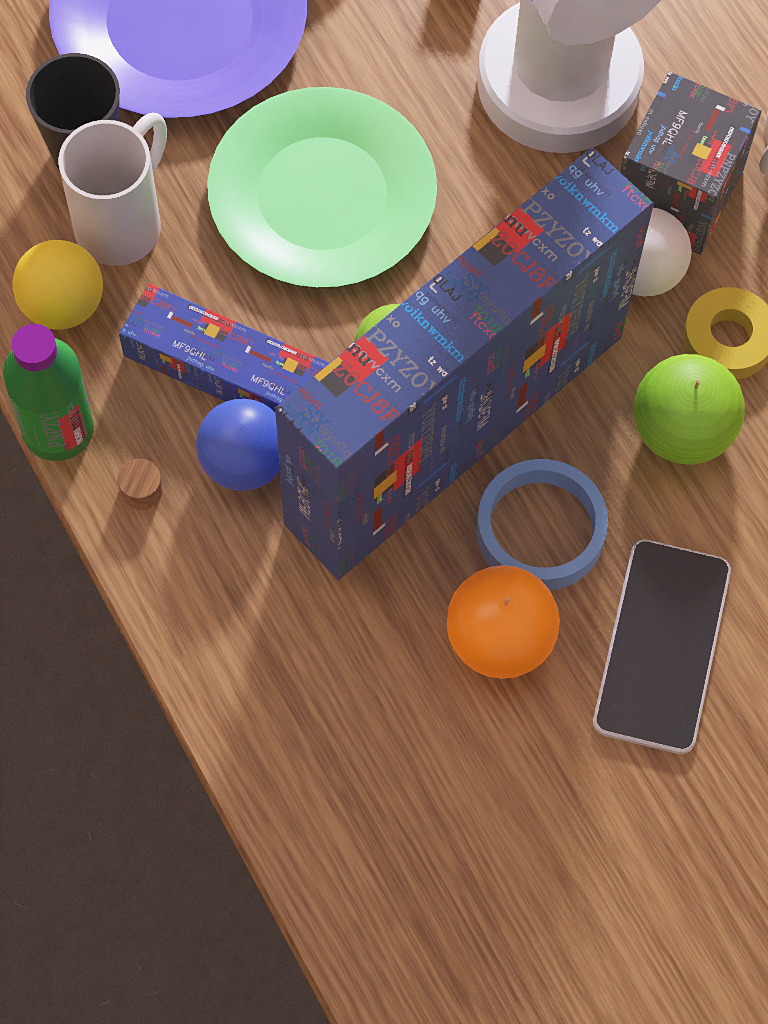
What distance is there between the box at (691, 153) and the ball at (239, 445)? About 40 cm.
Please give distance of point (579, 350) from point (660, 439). About 9 cm.
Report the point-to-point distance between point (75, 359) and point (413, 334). About 26 cm.
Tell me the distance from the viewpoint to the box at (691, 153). About 170 cm.
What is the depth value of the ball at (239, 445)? About 163 cm.
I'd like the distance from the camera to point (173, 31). About 183 cm.
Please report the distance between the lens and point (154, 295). About 170 cm.
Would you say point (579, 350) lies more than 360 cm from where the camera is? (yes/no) No.
